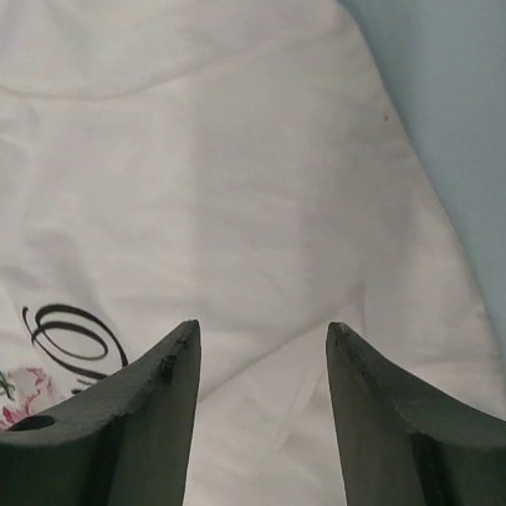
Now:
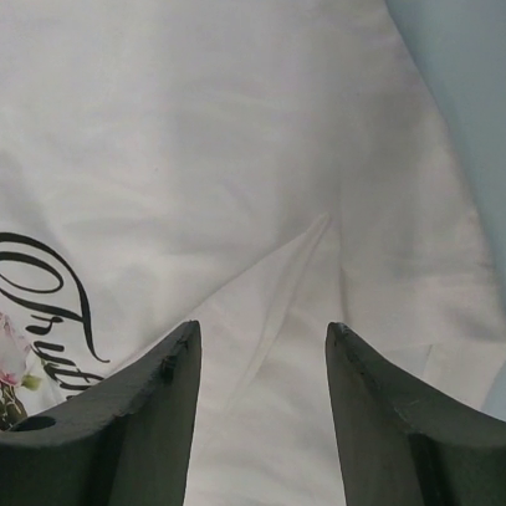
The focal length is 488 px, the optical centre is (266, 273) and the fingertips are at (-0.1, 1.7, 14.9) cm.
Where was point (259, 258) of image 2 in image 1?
[290, 339]
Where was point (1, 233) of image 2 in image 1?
[56, 304]
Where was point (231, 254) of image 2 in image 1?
[265, 334]
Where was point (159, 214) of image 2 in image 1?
[201, 294]
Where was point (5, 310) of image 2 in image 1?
[50, 372]
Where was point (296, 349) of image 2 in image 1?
[321, 423]
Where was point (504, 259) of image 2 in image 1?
out of view
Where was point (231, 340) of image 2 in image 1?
[262, 411]
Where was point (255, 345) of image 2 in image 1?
[284, 417]
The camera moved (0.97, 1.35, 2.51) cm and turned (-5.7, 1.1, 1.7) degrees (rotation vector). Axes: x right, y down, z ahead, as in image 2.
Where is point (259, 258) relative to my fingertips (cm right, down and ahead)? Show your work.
Same point in image 1: (290, 339)
Lens distortion: small
Corrected for the turn = (290, 339) rotated by (5.7, -1.1, -1.7) degrees = (282, 289)
Parallax in y = 289 − 258 = 31 px
Pixels from centre = 289 − 273 = 16 px
Depth = (focal length × move down − pixels from centre × move ahead) ÷ parallax = (488 × 1.35 − 16 × 2.51) ÷ 31 = (658.8 − 40.16) ÷ 31 = 618.64 ÷ 31 = 20.0 cm
Right of the camera = (x − centre x) × depth ÷ focal length = (259 − 266) × 20.0 ÷ 488 = -0.3 cm
Down from the camera = (y − centre y) × depth ÷ focal length = (258 − 273) × 20.0 ÷ 488 = -0.6 cm
Offset = (right, down, depth) − fingertips = (-0.3, -0.6, 20.0) − (-0.1, 1.7, 14.9) = (-0.2, -2.3, 5.1) cm
Between the fingers? no
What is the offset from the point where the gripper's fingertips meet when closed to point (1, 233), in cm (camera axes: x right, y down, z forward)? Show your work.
Same point in image 1: (56, 304)
Lens distortion: small
Corrected for the turn = (56, 304) rotated by (5.7, -1.1, -1.7) degrees = (46, 262)
Parallax in x = 46 − 1 = 45 px
Pixels from centre = 46 − 266 = -220 px
Depth = (focal length × move right − pixels from centre × move ahead) ÷ parallax = (488 × 0.97 − (-220) × 2.51) ÷ 45 = (473.36 − (-552.2)) ÷ 45 = 1025.56 ÷ 45 = 22.8 cm
Right of the camera ≈ -12.6 cm
Down from the camera ≈ -1.9 cm
Offset = (right, down, depth) − fingertips = (-12.6, -1.9, 22.8) − (-0.1, 1.7, 14.9) = (-12.5, -3.6, 7.9) cm
Between the fingers? no
